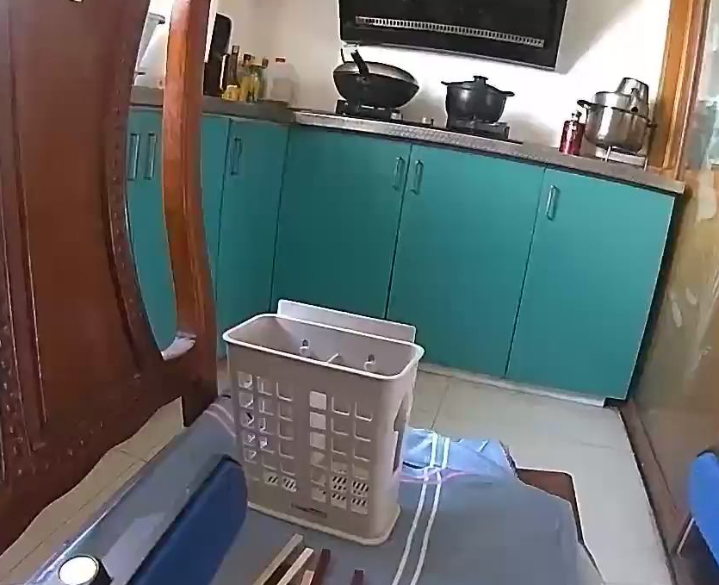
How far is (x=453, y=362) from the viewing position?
174.3 centimetres

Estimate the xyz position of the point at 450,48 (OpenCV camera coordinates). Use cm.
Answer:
(32.6, -96.9, 192.8)

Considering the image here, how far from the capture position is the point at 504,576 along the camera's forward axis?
352mm

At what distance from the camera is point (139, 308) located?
434 mm

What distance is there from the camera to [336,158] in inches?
67.15

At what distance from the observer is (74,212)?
0.356 meters

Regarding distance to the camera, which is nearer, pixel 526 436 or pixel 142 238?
pixel 142 238

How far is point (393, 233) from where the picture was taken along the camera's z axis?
5.588ft

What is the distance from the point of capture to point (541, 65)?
73.36 inches

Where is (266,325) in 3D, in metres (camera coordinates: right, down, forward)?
(-0.080, 0.027, 0.448)

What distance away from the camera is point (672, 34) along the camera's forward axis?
5.510ft

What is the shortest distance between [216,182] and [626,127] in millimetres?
1432

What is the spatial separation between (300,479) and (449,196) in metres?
1.338

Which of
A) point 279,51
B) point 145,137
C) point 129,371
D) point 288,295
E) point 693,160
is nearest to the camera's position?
point 129,371

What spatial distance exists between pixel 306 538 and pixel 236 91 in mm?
1971

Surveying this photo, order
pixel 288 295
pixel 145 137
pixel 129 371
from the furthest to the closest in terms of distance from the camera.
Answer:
pixel 288 295
pixel 145 137
pixel 129 371

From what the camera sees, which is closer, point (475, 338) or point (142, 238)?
point (142, 238)

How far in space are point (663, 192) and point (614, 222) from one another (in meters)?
0.187

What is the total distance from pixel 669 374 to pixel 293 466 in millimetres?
1242

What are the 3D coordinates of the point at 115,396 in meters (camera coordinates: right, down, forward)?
(-0.205, 0.082, 0.401)

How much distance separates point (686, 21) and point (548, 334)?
1.379 meters

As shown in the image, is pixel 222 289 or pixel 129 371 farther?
pixel 222 289

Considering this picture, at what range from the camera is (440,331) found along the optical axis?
5.674 feet
